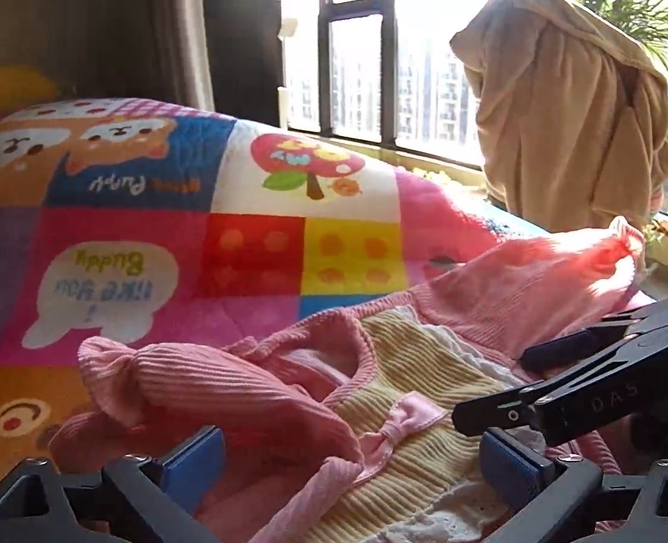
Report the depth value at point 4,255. 15 inches
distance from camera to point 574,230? 36 inches
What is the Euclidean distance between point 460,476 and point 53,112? 27 inches
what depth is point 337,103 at 123 inches
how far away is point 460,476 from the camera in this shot 7 inches
